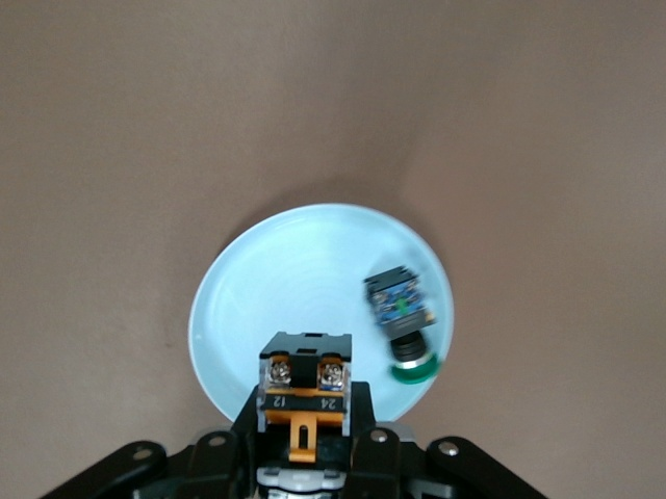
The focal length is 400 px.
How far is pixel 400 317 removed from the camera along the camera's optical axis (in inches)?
10.73

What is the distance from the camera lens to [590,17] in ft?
0.892

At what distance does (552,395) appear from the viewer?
35.3 centimetres

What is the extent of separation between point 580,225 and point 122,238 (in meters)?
0.333

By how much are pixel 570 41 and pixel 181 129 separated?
267 mm

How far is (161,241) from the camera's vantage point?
26.2 centimetres

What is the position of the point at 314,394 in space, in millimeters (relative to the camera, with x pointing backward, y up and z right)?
(-129, -45, -7)

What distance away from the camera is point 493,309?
31.9 cm

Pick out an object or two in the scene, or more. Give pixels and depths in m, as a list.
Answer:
- orange switch (304, 367): 0.131 m
- light blue plate (302, 281): 0.284 m

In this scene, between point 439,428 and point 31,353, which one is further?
point 439,428

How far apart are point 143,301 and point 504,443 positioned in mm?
325

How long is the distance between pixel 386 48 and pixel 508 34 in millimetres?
84

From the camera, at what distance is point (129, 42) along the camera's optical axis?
9.06 inches

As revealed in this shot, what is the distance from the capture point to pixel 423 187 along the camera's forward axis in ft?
0.929

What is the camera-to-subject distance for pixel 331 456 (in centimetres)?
12.8

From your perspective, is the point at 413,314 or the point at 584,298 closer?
the point at 413,314

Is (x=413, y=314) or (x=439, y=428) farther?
(x=439, y=428)

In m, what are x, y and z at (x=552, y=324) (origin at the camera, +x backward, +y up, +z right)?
(-0.333, -0.059, 0.180)
